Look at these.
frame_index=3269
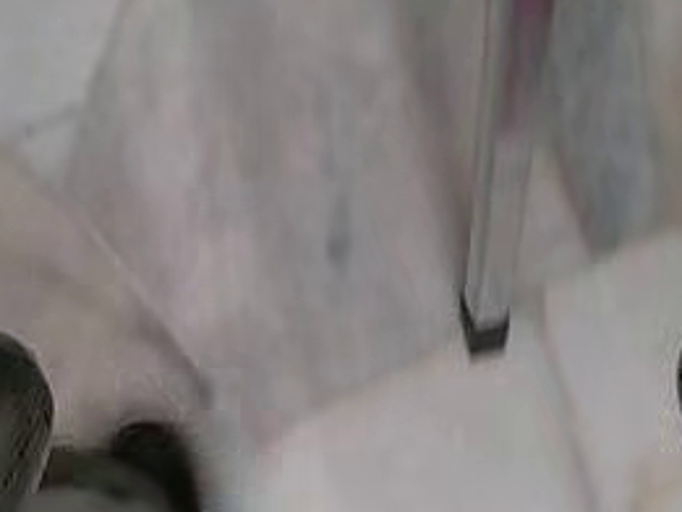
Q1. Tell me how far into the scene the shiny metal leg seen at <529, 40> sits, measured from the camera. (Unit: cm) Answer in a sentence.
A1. The estimated depth of the shiny metal leg seen at <529, 40> from the camera is 41.8 cm.

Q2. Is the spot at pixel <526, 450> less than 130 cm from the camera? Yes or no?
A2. Yes

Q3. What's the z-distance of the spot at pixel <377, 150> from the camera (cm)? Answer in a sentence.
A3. The spot at pixel <377, 150> has a depth from the camera of 65.7 cm.

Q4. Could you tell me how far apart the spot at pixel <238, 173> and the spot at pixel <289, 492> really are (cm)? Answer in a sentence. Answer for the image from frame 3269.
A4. The direct distance between the spot at pixel <238, 173> and the spot at pixel <289, 492> works out to 19.6 cm.

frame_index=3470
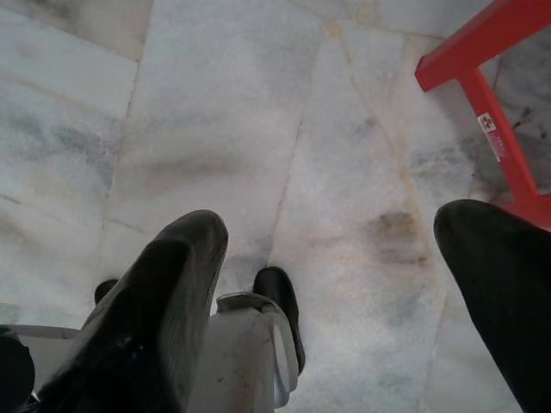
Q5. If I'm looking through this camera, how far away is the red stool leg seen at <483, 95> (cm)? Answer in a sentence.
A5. From the viewpoint of this photo, the red stool leg seen at <483, 95> is 47.8 cm away.

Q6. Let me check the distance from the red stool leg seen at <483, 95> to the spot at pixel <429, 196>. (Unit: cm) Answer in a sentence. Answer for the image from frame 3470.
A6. distance from the red stool leg seen at <483, 95> to the spot at pixel <429, 196> is roughly 19.6 cm

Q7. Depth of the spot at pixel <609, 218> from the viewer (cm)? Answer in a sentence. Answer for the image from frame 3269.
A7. The estimated depth of the spot at pixel <609, 218> from the camera is 66.8 cm.

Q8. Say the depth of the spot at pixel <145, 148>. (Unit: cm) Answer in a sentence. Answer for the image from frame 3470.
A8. The spot at pixel <145, 148> has a depth from the camera of 64.8 cm.

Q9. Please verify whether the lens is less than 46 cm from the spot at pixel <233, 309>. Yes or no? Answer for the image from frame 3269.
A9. No

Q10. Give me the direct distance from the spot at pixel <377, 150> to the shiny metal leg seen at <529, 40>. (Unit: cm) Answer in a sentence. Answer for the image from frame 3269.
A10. Measured in 3D, the distance from the spot at pixel <377, 150> to the shiny metal leg seen at <529, 40> is 24.5 cm.

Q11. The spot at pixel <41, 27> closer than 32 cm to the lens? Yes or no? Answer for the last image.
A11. No

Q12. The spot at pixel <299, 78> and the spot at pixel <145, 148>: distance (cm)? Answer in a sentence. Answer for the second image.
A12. The 3D distance between the spot at pixel <299, 78> and the spot at pixel <145, 148> comes to 31.2 cm.

